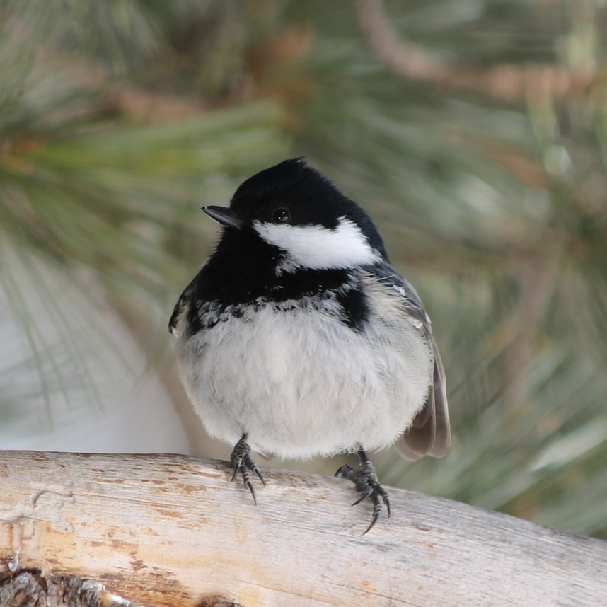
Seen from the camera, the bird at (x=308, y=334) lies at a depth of 26.9cm.
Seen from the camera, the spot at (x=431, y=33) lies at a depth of 31.8cm.
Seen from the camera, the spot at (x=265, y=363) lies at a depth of 26.9cm.
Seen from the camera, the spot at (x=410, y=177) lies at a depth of 30.8cm.
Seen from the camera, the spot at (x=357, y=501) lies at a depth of 25.6cm.
